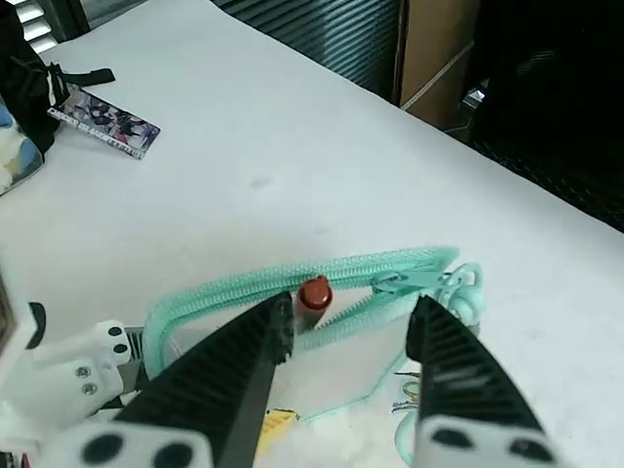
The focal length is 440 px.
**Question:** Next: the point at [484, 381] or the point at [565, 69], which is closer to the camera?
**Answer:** The point at [484, 381]

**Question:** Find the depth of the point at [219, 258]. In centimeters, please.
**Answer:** 40.6 cm

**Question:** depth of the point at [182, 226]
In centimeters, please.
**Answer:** 42.4 cm

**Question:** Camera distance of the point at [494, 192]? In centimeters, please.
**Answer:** 46.9 cm

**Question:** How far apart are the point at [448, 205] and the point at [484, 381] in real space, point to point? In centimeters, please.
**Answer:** 38.1 cm

